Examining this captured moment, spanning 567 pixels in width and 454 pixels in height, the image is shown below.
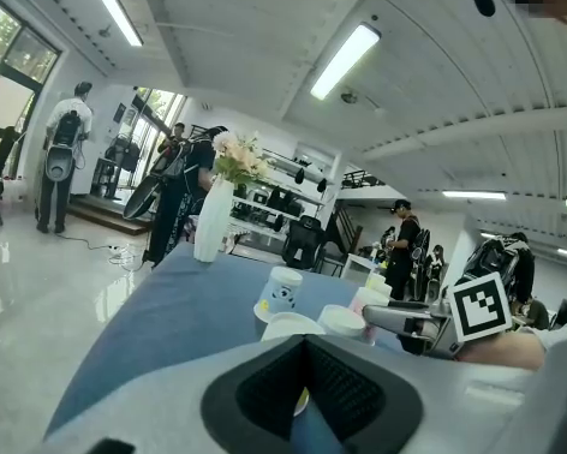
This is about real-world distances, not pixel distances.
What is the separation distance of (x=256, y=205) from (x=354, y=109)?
2186 mm

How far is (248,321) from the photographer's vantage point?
0.261m

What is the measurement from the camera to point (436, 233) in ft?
13.539

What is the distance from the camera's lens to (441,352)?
0.130m

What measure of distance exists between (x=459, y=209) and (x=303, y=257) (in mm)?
4743

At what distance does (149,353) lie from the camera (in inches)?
5.48

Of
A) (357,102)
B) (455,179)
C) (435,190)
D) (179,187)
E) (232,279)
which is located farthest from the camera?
(435,190)

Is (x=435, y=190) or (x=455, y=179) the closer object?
(x=455, y=179)

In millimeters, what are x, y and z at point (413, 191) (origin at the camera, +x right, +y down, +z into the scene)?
(3512, -1052, 4216)

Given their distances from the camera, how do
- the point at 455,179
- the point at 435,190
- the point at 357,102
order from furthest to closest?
the point at 435,190, the point at 455,179, the point at 357,102

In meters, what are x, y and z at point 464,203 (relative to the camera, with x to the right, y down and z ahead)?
(4.404, -0.717, 3.241)

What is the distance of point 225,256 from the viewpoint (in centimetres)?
54.7

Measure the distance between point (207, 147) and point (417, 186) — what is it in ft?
15.874

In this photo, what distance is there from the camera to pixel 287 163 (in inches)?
121.21

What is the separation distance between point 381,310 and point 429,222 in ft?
19.304

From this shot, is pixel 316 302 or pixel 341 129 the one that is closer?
pixel 316 302

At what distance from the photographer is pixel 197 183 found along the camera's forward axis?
5.422 ft

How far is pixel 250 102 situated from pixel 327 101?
4.890 feet

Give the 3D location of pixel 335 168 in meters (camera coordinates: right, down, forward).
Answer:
(1.082, -1.249, 3.671)

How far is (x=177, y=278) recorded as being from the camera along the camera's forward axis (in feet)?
1.042

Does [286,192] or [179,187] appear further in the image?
[286,192]

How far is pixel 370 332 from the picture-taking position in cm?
22.7

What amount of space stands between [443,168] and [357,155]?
1804mm
